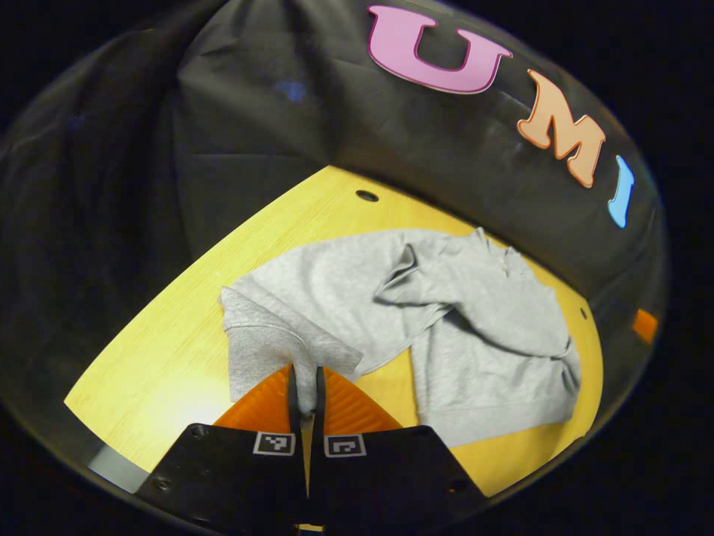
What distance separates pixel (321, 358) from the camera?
Approx. 180 millimetres
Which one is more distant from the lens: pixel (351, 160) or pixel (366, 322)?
Pixel (351, 160)
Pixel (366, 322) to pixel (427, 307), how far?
Approx. 84 millimetres
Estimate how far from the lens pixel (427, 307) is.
Approx. 285 millimetres
